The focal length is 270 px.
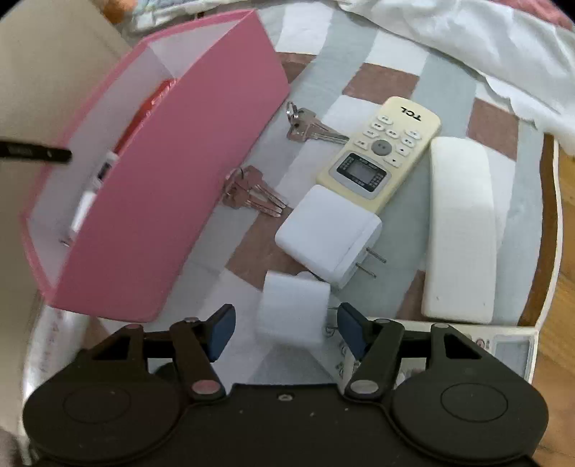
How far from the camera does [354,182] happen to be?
189mm

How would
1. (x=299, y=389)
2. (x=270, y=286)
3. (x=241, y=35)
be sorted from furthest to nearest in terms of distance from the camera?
(x=241, y=35) > (x=270, y=286) > (x=299, y=389)

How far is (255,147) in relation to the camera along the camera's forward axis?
0.24 m

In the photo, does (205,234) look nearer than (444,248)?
No

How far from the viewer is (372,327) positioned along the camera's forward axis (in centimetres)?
9.4

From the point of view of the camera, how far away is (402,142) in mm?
186

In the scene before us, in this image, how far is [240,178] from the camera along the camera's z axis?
235 mm

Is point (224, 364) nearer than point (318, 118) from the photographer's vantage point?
Yes

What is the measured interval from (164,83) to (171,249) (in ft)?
0.87

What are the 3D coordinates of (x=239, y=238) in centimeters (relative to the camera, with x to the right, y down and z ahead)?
(-4.0, -0.8, 22.0)

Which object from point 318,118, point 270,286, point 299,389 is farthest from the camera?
point 318,118

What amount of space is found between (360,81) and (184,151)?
197mm

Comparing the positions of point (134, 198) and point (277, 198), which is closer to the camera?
point (134, 198)

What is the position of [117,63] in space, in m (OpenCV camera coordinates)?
(-0.275, -0.299, 0.284)

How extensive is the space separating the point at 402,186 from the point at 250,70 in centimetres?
16.2

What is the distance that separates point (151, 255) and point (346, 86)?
0.817 ft

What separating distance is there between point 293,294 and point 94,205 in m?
0.13

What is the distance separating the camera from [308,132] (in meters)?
0.23

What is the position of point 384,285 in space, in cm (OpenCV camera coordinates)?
(6.8, 2.6, 17.7)

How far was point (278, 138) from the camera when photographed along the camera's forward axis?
240 mm

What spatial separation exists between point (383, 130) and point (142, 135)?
18.2cm

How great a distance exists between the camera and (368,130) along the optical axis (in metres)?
0.20

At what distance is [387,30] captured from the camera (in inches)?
9.02
